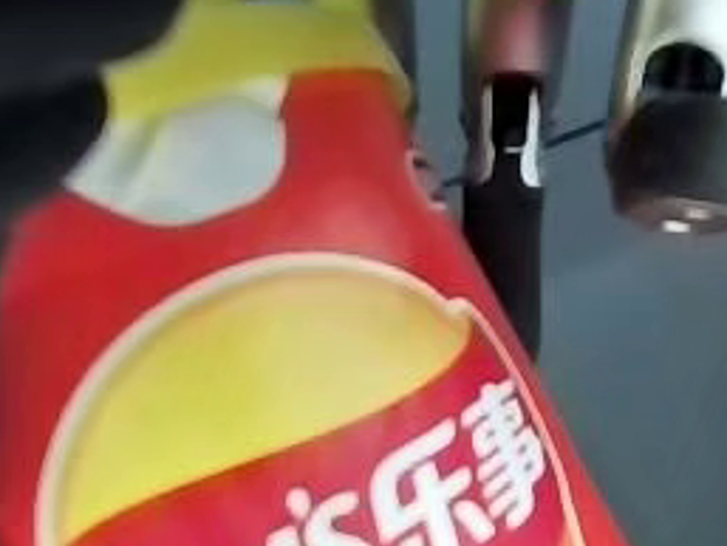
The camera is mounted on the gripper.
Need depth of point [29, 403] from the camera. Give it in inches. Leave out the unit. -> 3.3
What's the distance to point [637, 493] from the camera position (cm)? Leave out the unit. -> 30.2
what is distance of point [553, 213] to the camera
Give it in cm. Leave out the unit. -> 29.6
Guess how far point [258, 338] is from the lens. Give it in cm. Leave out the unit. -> 8.5
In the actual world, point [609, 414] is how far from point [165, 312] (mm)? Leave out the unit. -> 243
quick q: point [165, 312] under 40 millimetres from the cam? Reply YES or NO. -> NO
